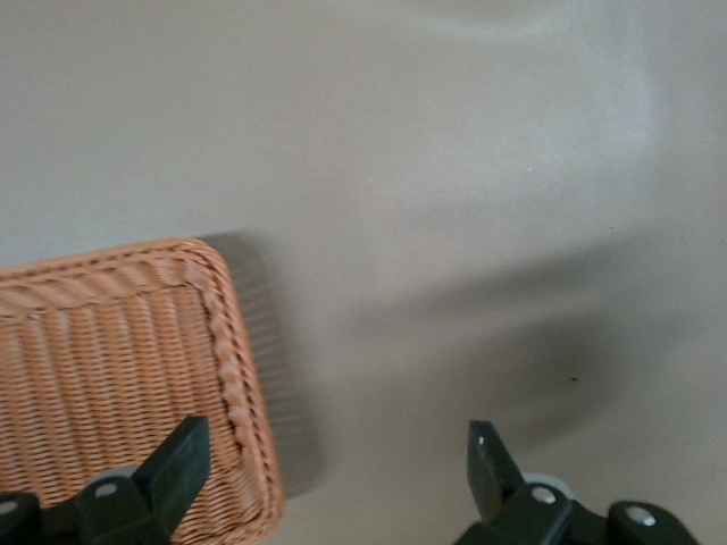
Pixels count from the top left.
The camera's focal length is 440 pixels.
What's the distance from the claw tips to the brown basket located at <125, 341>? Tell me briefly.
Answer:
The distance from the fingertips to the brown basket located at <125, 341> is 28.2 centimeters.
